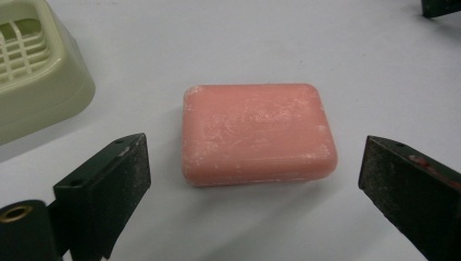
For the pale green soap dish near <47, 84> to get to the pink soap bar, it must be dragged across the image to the right.
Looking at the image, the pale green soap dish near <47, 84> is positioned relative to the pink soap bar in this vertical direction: up.
